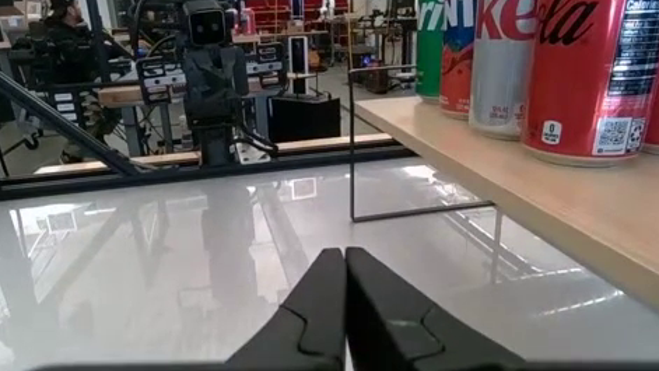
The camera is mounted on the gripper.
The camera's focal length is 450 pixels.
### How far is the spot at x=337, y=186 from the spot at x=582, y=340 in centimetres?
Around 39.8 centimetres.

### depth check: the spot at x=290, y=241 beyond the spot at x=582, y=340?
Yes.

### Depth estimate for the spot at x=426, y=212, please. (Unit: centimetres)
Around 58.1 centimetres.

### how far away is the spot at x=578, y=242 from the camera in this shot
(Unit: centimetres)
Around 20.6 centimetres.

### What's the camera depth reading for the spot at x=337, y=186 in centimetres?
Around 68.4 centimetres.

